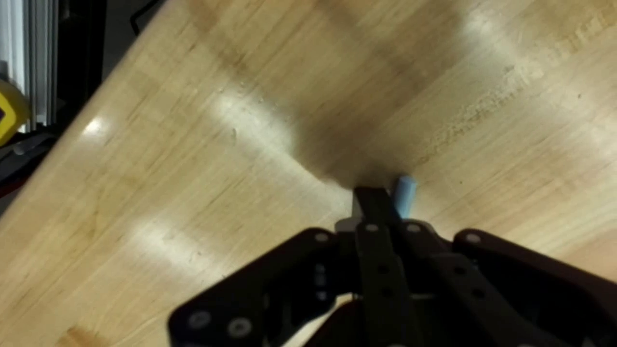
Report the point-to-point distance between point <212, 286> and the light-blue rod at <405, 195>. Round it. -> Approximately 4 inches.
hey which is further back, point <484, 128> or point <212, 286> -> Point <484, 128>.
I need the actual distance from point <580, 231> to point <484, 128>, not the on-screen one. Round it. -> Approximately 3 inches.
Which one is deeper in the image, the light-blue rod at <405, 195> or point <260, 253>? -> Point <260, 253>.
